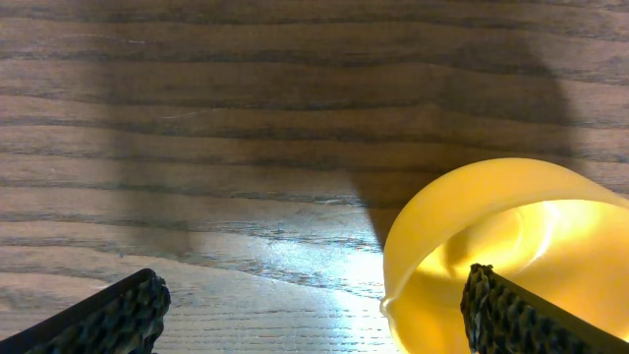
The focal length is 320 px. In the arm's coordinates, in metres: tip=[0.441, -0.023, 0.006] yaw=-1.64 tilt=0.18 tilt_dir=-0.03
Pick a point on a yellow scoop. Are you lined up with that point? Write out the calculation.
Yellow scoop: at (564, 254)
Going straight down, the gripper lands at: (314, 263)
Offset right in the image ≈ 0.078 m
Offset up in the image ≈ 0.009 m
Image right, in the arm's axes = (cos(yaw), sin(yaw)) = (cos(-1.64), sin(-1.64)) = (-0.069, -0.998)
Image up, in the arm's axes = (-sin(yaw), cos(yaw)) = (0.998, -0.069)
Move = offset right · image right + offset up · image up = 0.078 · (-0.069, -0.998) + 0.009 · (0.998, -0.069) = (0.004, -0.078) m
Goal = tip + move = (0.441, -0.023) + (0.004, -0.078) = (0.445, -0.101) m
Length of the move = √(0.004² + (-0.078)²) = 0.078 m
Lined up (within 0.02 m)? 0.078 ≥ 0.02, so no
